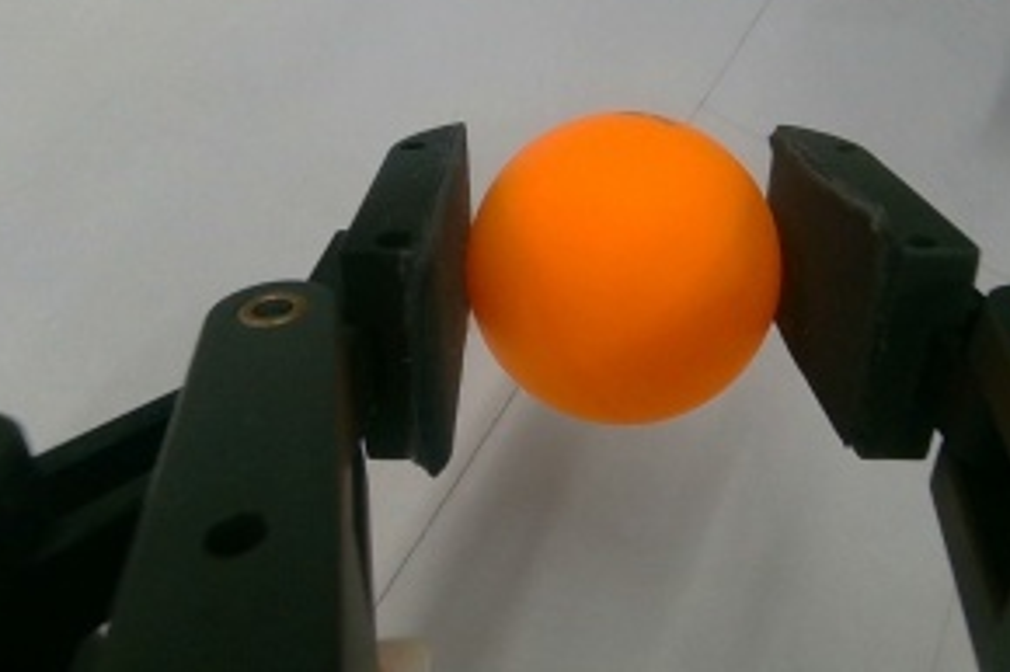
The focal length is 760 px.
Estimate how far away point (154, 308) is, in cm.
14.5
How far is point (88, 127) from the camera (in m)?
0.16
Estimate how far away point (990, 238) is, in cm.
18.7
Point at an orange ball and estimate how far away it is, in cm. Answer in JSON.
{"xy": [625, 252], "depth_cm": 8.0}
